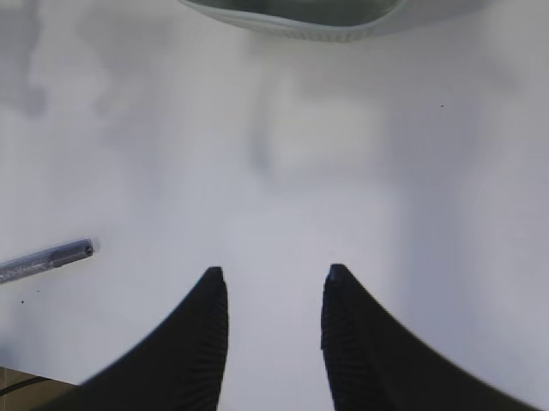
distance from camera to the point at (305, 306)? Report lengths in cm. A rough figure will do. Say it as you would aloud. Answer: thirty-three centimetres
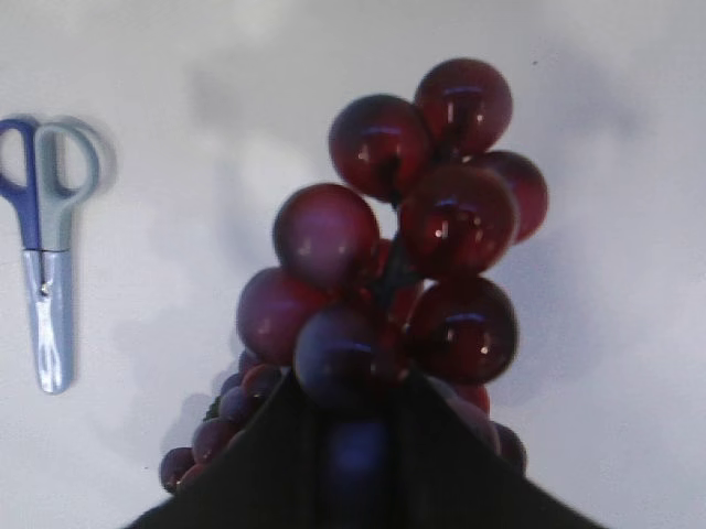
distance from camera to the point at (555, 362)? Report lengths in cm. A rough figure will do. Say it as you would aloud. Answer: twenty-three centimetres
